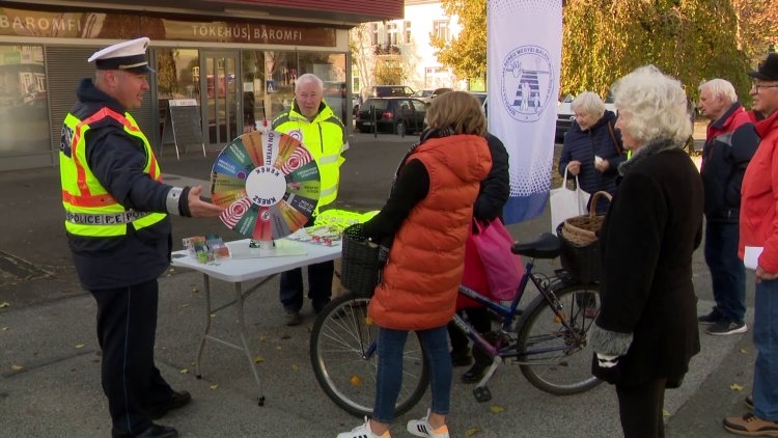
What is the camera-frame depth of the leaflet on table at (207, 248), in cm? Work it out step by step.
Edges: (185, 249), (229, 249)
Actual span across the view: about 24.9 cm
Span in the image = 229 - 185 = 44 px
Focal length: about 720 px
Depth = focal length * actual span / span in the image = 720 * 24.9 / 44 = 407.5 cm
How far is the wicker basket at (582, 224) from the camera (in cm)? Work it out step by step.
Edges: (564, 239), (612, 197)
Actual span across the view: about 31.6 cm
Span in the image = sqrt((612 - 564)^2 + (239 - 197)^2) = 64 px
Depth = focal length * actual span / span in the image = 720 * 31.6 / 64 = 355.5 cm
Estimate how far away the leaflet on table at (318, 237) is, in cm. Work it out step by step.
Edges: (287, 236), (341, 236)
Actual span across the view: about 35.0 cm
Span in the image = 341 - 287 = 54 px
Depth = focal length * actual span / span in the image = 720 * 35.0 / 54 = 466.7 cm
